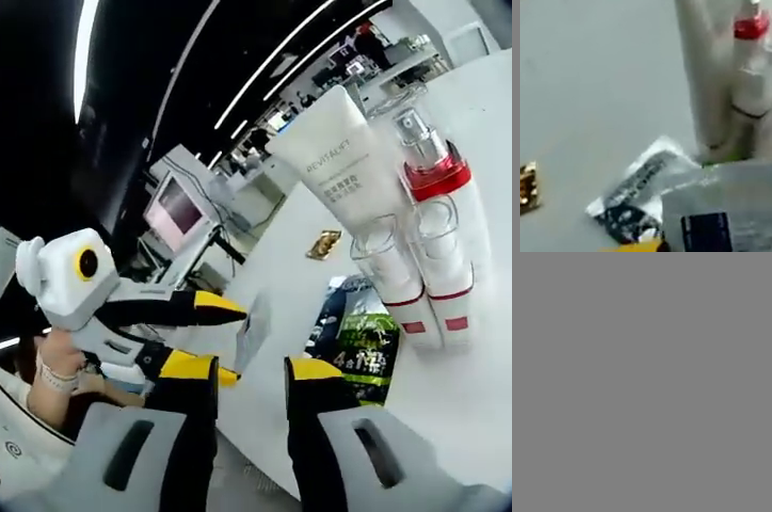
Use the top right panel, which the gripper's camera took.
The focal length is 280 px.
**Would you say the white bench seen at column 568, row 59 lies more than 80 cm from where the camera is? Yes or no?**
no

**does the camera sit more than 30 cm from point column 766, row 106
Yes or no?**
no

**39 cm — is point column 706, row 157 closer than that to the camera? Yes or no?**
yes

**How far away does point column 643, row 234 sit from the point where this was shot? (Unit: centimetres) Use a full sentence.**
The z-distance from the camera to point column 643, row 234 is 23.4 cm.

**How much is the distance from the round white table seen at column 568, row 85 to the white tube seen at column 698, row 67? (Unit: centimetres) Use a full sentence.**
The direct distance between the round white table seen at column 568, row 85 and the white tube seen at column 698, row 67 works out to 28.7 cm.

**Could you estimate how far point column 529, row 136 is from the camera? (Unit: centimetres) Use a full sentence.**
As far as I can tell, point column 529, row 136 is 36.3 cm from the camera.

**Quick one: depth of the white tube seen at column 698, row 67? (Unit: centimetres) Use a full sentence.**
The white tube seen at column 698, row 67 has a depth from the camera of 18.0 cm.

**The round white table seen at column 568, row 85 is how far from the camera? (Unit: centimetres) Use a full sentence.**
As far as I can tell, the round white table seen at column 568, row 85 is 41.9 cm from the camera.

